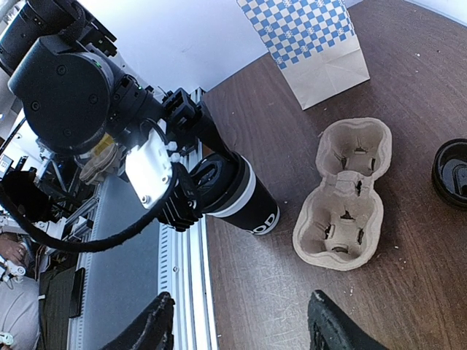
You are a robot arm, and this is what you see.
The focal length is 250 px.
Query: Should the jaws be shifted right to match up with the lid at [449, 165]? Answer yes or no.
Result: Yes
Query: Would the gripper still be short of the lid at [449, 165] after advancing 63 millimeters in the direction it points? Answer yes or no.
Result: Yes
